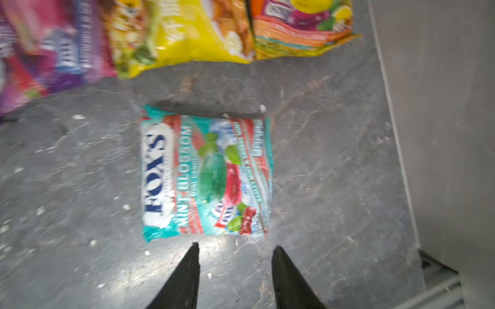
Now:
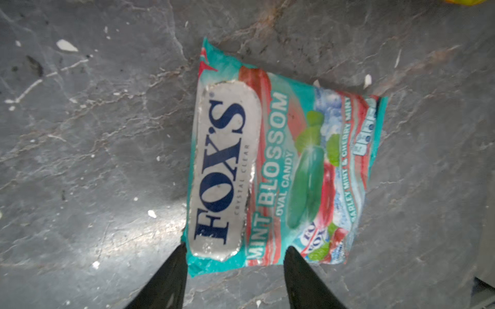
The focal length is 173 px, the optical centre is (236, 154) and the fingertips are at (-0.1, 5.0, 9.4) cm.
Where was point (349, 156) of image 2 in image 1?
[250, 157]
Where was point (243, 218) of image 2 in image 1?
[170, 198]
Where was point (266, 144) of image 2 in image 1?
[178, 154]
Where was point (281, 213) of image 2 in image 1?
[194, 194]
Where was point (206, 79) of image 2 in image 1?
[145, 124]
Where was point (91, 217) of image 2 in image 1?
[90, 210]
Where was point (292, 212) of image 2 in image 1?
[202, 193]
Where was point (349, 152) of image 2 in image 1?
[248, 155]
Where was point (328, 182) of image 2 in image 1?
[232, 175]
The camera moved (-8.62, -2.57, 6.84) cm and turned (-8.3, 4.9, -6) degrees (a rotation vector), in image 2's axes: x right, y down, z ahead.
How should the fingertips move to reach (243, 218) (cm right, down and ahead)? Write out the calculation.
In image 1: (170, 198)
Lens distortion: small
With the camera's turn undone = (170, 198) rotated by (8.3, -4.9, 6) degrees = (151, 165)
Disparity in x = 151 − 243 = -92 px
Pixels from centre = 151 − 236 = -85 px
Depth = (focal length × move right − pixels from centre × move ahead) ÷ disparity = (173 × (-8.62) − (-85) × 6.84) ÷ (-92) = (-1491.26 − (-581.4)) ÷ (-92) = -909.86 ÷ (-92) = 9.9 cm
Right of the camera ≈ 0.4 cm
Down from the camera ≈ 3.4 cm
From the fingertips = (right, down, depth) − fingertips = (0.4, 3.4, 9.9) − (-0.1, 5.0, 9.4) = (0.5, -1.6, 0.5) cm
Would closing now pinch that exact spot? maybe
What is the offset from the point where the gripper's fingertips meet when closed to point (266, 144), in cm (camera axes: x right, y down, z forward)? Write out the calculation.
In image 1: (178, 154)
Lens distortion: small
With the camera's turn undone = (178, 154) rotated by (8.3, -4.9, 6) degrees = (162, 121)
Disparity in x = 162 − 266 = -104 px
Pixels from centre = 162 − 236 = -74 px
Depth = (focal length × move right − pixels from centre × move ahead) ÷ disparity = (173 × (-8.62) − (-74) × 6.84) ÷ (-104) = (-1491.26 − (-506.16)) ÷ (-104) = -985.1 ÷ (-104) = 9.5 cm
Right of the camera = (x − centre x) × depth ÷ focal length = (266 − 236) × 9.5 ÷ 173 = 1.6 cm
Down from the camera = (y − centre y) × depth ÷ focal length = (144 − 154) × 9.5 ÷ 173 = -0.5 cm
From the fingertips = (right, down, depth) − fingertips = (1.6, -0.5, 9.5) − (-0.1, 5.0, 9.4) = (1.7, -5.5, 0.1) cm
Would closing now pinch that exact spot? no
